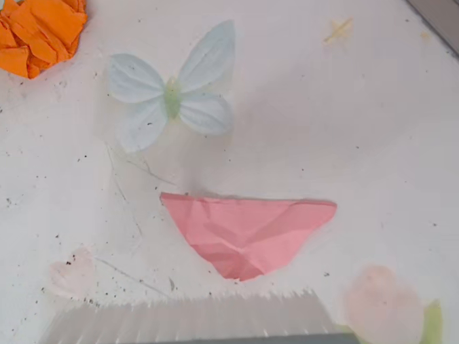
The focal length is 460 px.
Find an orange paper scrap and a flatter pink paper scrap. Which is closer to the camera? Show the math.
Orange paper scrap: pixel (22, 39), depth ≈ 37.9 cm
Flatter pink paper scrap: pixel (249, 234), depth ≈ 28.7 cm
Comparison: 28.7 < 37.9
Answer: flatter pink paper scrap
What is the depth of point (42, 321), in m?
0.311
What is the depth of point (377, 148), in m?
0.284
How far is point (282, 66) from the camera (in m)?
0.319
